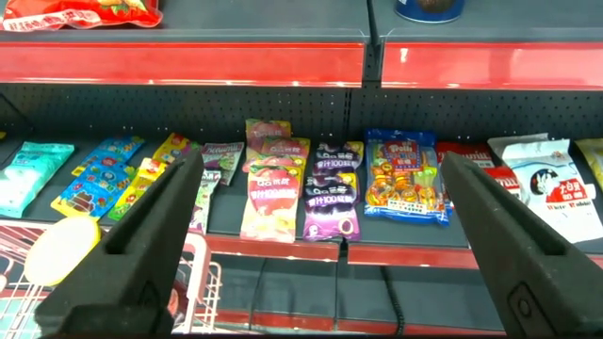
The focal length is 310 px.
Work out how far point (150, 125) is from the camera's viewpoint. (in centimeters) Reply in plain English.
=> I'd estimate 79.0 cm.
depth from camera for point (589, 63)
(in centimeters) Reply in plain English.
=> 25.6 cm.
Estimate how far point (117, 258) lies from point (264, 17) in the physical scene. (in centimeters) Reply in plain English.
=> Straight line: 29.6 cm.
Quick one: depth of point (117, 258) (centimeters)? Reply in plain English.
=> Roughly 7.6 cm from the viewpoint.
